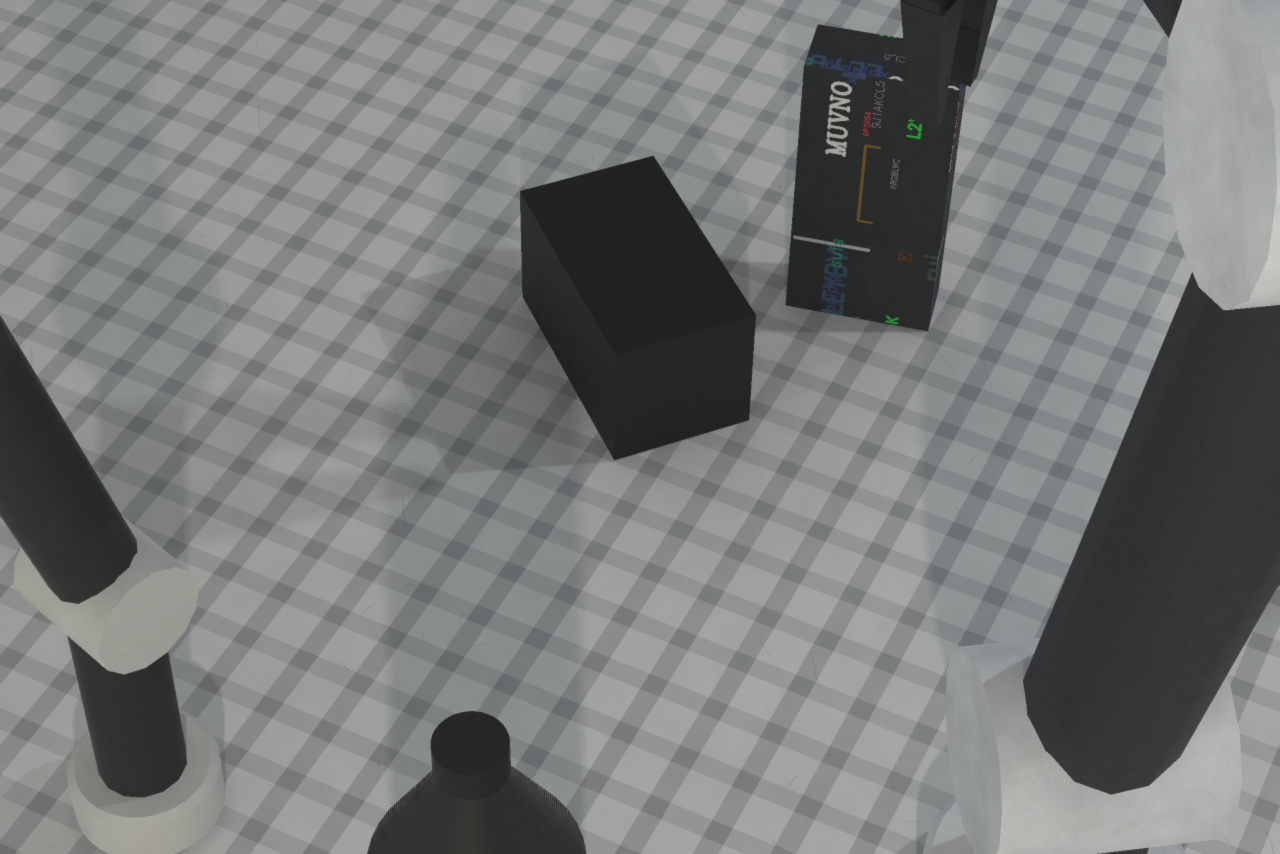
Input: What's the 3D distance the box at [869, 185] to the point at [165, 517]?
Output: Around 0.44 m
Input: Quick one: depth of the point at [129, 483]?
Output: Around 1.50 m
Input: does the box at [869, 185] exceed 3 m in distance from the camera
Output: No
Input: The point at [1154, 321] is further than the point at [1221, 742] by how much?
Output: Around 0.44 m
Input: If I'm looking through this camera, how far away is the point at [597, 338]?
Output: Around 1.48 m
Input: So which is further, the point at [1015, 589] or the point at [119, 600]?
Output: The point at [1015, 589]
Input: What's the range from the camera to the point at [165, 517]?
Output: Around 1.48 m
